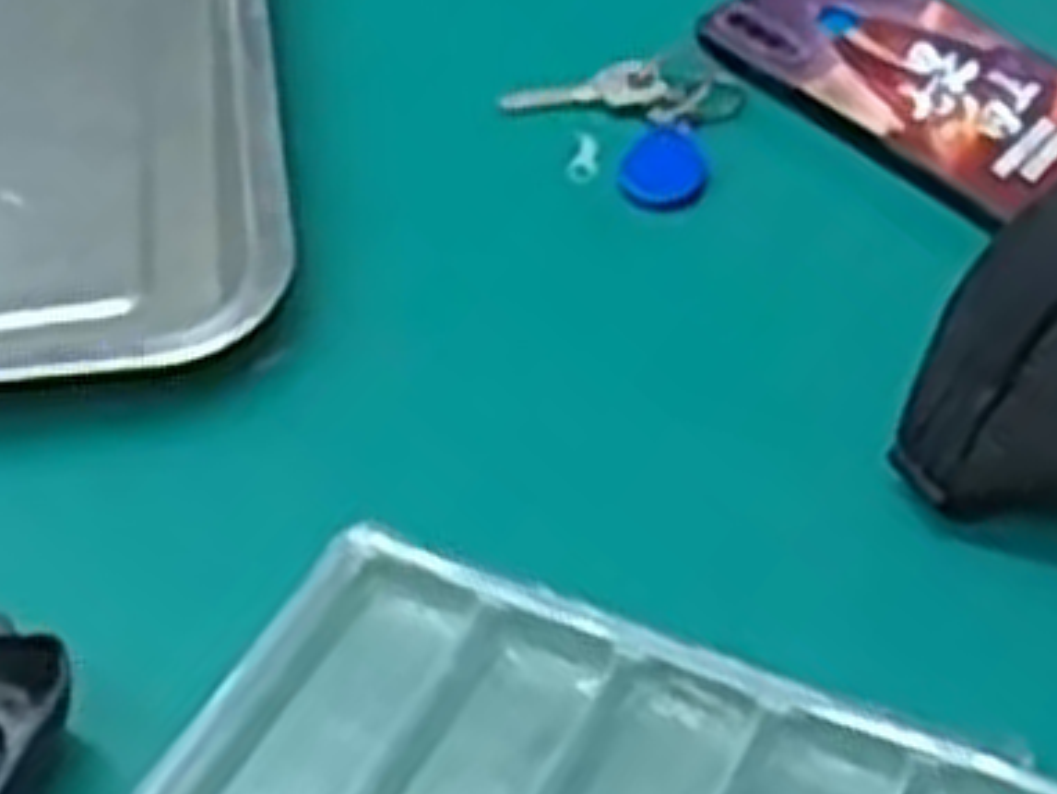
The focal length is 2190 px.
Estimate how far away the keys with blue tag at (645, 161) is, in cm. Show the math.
Opposite edges: (498, 103), (742, 103)
Real size ~ 7.9 cm
Size in pixels = 742 - 498 = 244 px
Distance from the camera = focal length * real size / size in pixels = 2190 * 7.9 / 244 = 70.9 cm
